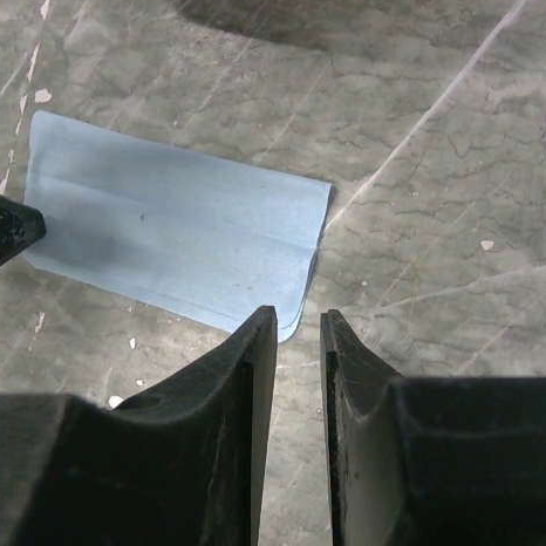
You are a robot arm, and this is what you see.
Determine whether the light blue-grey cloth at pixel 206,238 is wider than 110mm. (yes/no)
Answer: no
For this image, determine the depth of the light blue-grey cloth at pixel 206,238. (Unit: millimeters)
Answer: 192mm
